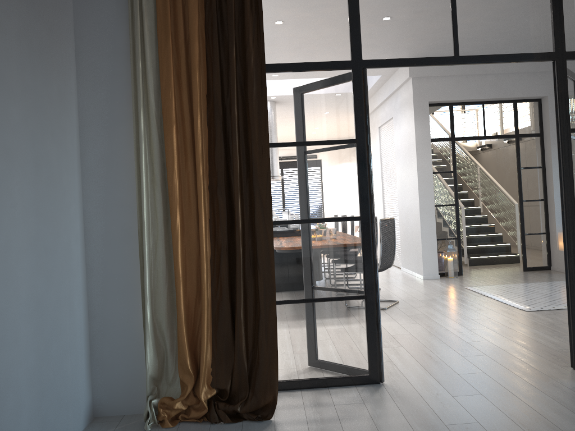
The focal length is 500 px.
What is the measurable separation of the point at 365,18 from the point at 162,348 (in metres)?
2.48

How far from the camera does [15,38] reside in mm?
2280

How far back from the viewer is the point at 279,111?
329cm

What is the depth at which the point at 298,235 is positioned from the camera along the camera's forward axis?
10.8 feet

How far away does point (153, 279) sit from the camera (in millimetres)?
2946

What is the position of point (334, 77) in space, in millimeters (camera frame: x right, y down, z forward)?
(315, -830, 3309)

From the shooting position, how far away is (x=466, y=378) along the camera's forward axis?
10.8 feet

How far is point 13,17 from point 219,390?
2215 mm

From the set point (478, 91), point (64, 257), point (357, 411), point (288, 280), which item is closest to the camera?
point (64, 257)

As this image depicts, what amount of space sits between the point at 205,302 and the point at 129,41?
5.39 feet

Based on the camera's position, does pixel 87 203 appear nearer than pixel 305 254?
Yes

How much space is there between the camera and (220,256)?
293 cm

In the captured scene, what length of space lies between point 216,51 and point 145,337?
1746 mm

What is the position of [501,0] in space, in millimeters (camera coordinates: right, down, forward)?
(1445, -1369, 3368)

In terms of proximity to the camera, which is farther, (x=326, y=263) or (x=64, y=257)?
(x=326, y=263)

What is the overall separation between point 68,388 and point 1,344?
75 centimetres

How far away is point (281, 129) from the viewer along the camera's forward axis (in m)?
3.29

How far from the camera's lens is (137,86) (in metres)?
3.00

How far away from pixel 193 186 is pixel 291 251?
0.79 metres

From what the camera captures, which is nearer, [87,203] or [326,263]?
[87,203]

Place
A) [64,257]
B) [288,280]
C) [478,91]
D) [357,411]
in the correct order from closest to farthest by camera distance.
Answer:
[64,257] → [357,411] → [288,280] → [478,91]

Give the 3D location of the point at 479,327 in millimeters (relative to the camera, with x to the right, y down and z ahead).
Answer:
(1769, 1151, 4580)

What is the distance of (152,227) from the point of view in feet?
9.70
